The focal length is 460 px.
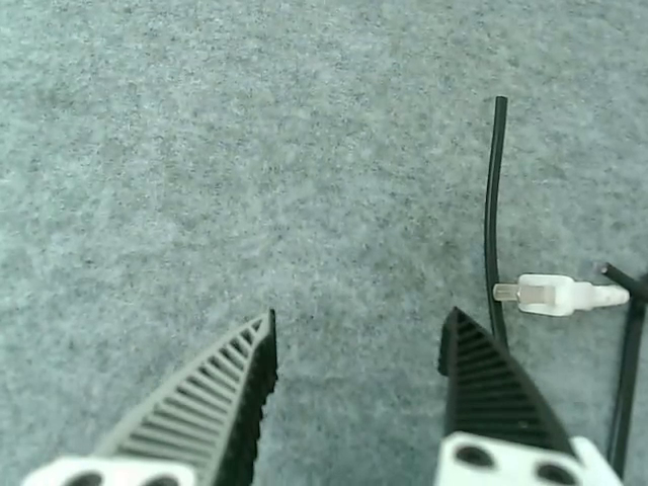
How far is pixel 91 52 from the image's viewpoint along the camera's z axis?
22.0 centimetres

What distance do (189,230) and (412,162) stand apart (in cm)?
10.4

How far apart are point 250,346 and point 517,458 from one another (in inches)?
2.40

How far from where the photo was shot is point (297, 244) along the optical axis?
0.609 ft

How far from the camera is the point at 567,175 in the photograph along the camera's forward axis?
0.22 metres

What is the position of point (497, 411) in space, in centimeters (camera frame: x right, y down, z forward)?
(3.4, 3.2, 8.8)

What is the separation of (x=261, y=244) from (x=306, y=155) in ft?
0.16

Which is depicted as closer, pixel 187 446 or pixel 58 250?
pixel 187 446

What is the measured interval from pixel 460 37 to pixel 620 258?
0.14 meters

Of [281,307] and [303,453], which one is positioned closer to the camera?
[303,453]

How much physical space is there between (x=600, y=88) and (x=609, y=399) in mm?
165

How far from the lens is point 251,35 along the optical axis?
236mm

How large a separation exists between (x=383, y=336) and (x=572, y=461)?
9.9cm

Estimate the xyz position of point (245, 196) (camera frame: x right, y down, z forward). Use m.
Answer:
(-0.032, -0.020, 0.193)

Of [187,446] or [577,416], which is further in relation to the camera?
[577,416]

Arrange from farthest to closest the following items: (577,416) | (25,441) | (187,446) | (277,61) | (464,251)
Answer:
(277,61) → (464,251) → (577,416) → (25,441) → (187,446)

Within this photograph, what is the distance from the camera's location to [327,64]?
232 millimetres

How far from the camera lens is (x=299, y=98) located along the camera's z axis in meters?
0.22

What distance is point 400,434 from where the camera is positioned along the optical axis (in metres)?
0.16

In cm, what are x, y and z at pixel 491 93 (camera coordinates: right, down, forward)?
(8.7, -7.7, 23.5)

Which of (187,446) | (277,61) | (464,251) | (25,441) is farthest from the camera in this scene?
(277,61)

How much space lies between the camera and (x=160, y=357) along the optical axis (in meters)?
0.16

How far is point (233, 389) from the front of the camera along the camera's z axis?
95mm
